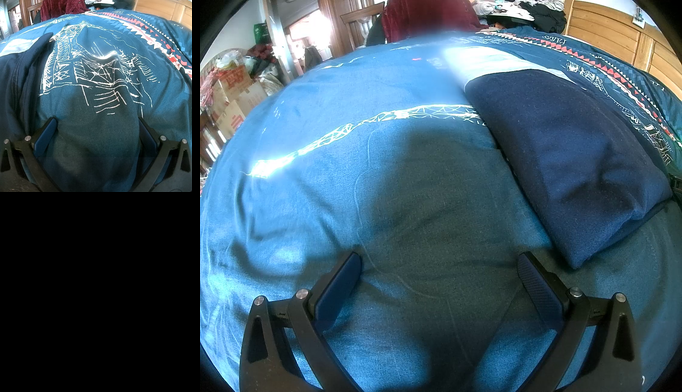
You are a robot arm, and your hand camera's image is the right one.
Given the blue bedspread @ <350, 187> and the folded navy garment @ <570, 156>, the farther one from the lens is the blue bedspread.
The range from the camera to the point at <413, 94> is 225 mm.
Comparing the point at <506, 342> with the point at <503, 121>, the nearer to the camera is the point at <506, 342>.
